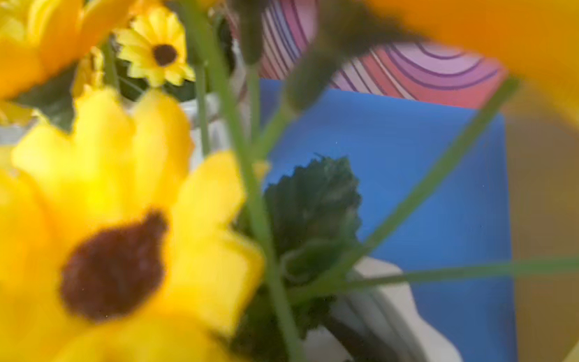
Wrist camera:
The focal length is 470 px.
Measured in 3D, the distance from the spot at <572, 361> to the spot at <137, 65> is 203 millimeters.
From the camera's viewpoint, the farther of the spot at <437, 60> and the spot at <572, 361> is the spot at <437, 60>.
From the lens, the spot at <577, 308> is about 182 millimeters away.
Measured in 3D, the distance from the spot at <577, 308> to the spot at <437, 60> is 393 millimeters.
The spot at <137, 65> appears at a camera distance of 203 millimeters.
